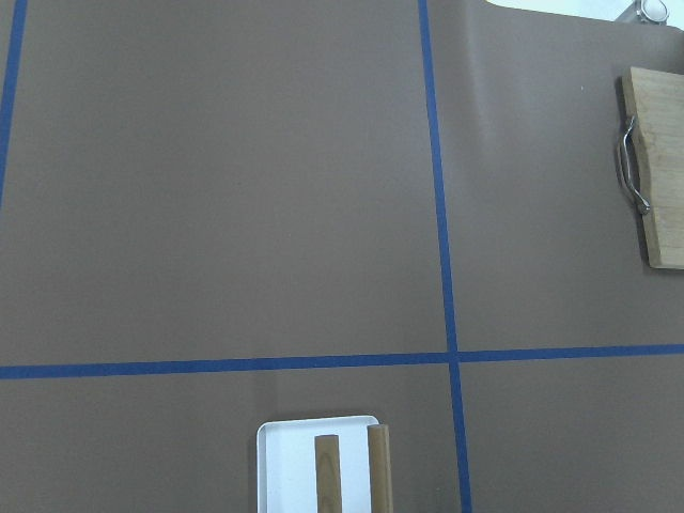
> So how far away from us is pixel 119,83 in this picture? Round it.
Relative to the camera, pixel 119,83 sits at a depth of 46 cm.
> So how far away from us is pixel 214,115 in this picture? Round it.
Relative to the camera, pixel 214,115 sits at a depth of 47 cm.
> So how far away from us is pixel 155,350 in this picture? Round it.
Relative to the camera, pixel 155,350 sits at a depth of 42 cm.
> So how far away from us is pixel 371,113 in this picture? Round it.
Relative to the camera, pixel 371,113 sits at a depth of 51 cm.
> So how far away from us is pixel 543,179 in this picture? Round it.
Relative to the camera, pixel 543,179 sits at a depth of 54 cm.
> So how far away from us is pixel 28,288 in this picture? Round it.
Relative to the camera, pixel 28,288 sits at a depth of 41 cm.
